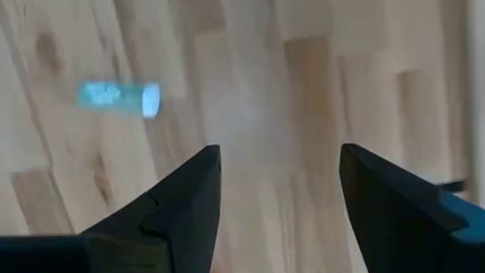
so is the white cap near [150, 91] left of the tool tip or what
Yes.
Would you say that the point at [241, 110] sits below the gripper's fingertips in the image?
No.
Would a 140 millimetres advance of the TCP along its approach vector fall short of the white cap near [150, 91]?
Yes.
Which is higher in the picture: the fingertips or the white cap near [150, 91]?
The white cap near [150, 91].
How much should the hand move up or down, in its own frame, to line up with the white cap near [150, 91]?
Down 51 millimetres.
